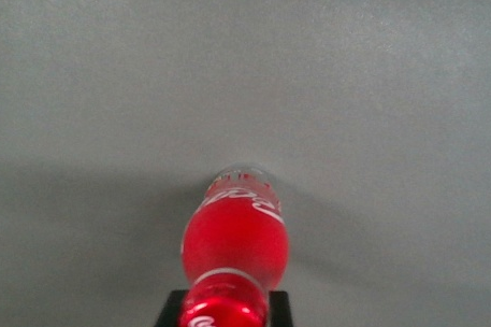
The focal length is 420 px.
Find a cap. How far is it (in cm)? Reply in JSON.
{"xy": [221, 321], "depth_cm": 12.2}
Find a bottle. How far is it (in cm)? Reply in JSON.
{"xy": [234, 249], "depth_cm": 16.2}
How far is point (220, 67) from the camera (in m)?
0.289
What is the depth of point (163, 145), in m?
0.298
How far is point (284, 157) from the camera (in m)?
0.298
